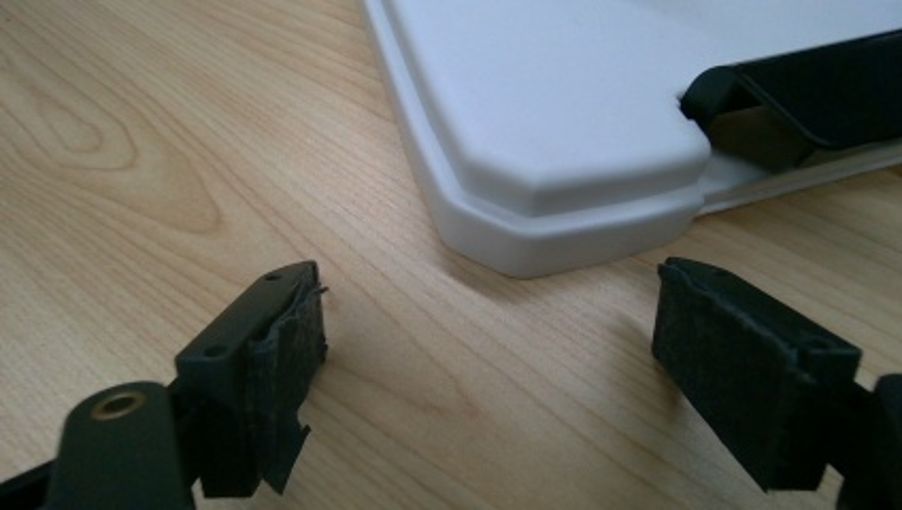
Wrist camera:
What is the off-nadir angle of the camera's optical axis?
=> 28°
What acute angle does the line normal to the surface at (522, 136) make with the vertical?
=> 1°
